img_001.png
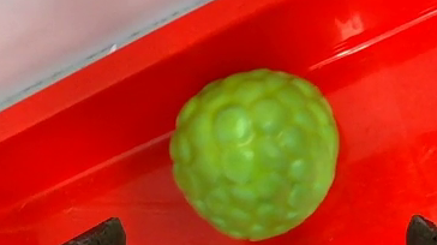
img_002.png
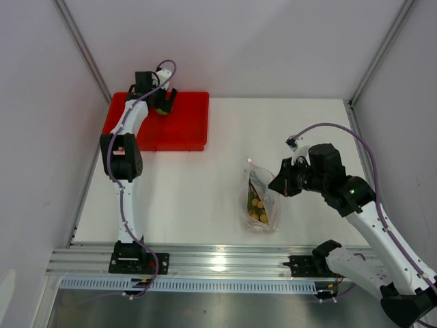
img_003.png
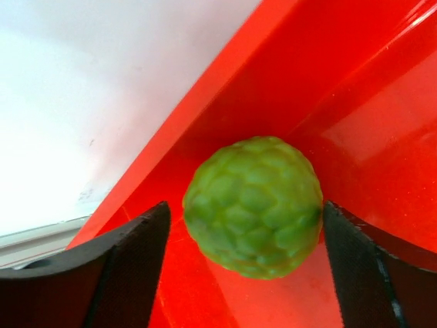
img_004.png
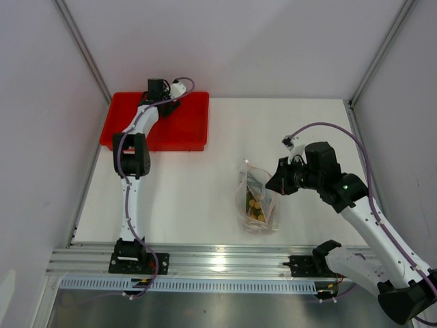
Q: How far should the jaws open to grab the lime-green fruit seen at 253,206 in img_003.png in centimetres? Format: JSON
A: {"result_cm": 6.7}
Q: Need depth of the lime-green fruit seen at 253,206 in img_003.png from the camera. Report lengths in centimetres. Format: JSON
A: {"result_cm": 12.9}
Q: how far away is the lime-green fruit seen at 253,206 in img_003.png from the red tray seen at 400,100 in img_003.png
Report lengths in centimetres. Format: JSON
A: {"result_cm": 9.1}
